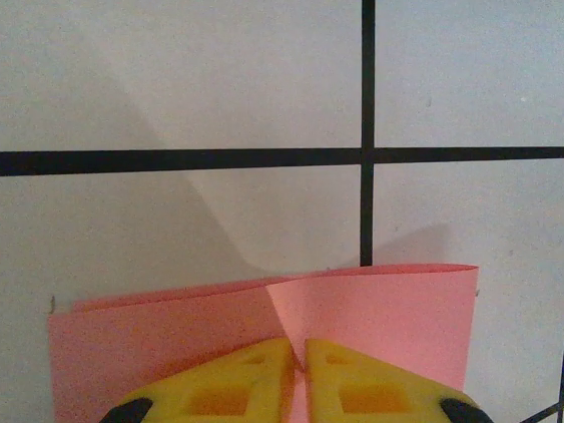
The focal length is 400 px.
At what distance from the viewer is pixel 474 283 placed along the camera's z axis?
11.3cm

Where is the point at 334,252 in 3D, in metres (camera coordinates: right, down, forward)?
(0.013, 0.010, 0.095)

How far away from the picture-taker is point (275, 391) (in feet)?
0.219

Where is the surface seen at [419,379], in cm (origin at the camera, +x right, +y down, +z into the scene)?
(2.5, 3.0, 7.0)

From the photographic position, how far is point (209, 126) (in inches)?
3.08

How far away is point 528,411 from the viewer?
0.145m

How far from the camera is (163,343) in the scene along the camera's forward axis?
7.8cm

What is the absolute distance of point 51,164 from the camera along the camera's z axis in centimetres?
6.7

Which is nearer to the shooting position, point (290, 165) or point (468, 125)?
point (290, 165)

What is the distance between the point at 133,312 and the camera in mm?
75

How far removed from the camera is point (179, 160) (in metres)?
0.077

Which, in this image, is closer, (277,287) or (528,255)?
(277,287)

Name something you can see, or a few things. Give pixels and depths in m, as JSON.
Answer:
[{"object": "paper", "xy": [390, 311], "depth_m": 0.102}]

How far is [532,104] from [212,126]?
0.105m

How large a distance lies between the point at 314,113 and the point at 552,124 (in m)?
0.093

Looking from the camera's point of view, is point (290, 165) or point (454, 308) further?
point (454, 308)

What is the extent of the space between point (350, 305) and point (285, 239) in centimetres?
2.4

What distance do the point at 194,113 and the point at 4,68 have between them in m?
0.031
